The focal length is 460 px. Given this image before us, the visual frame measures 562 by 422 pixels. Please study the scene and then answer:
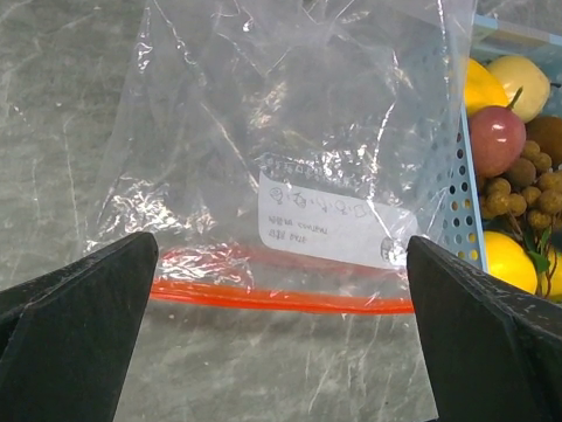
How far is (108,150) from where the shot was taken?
1.111 feet

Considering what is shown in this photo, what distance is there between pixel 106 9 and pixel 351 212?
0.246 m

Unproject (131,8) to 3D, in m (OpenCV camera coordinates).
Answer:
(-0.119, -0.161, 0.359)

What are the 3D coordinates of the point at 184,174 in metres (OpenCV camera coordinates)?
(-0.072, -0.027, 0.340)

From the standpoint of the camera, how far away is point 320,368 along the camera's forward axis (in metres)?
0.389

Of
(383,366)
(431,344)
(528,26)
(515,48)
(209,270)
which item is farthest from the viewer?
(528,26)

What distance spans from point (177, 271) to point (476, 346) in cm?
24.1

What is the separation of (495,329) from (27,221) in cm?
30.9

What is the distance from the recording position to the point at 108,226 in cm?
33.2

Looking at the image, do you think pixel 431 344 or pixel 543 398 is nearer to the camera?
pixel 543 398

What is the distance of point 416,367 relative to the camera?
432 mm

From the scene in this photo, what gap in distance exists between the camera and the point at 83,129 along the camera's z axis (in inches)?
13.11

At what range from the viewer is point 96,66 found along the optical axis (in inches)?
13.47

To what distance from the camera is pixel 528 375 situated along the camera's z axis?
75mm

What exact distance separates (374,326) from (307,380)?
79 mm

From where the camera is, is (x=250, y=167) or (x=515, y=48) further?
(x=515, y=48)

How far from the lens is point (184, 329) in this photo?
13.62 inches

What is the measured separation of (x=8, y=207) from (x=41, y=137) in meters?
0.053

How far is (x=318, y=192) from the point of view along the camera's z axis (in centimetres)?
35.1

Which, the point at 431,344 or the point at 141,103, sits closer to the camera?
the point at 431,344

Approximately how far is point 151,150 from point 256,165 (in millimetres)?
80

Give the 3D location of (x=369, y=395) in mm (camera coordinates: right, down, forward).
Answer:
(78, 163, 406)

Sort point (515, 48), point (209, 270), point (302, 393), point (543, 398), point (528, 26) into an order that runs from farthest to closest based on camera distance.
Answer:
1. point (528, 26)
2. point (515, 48)
3. point (302, 393)
4. point (209, 270)
5. point (543, 398)
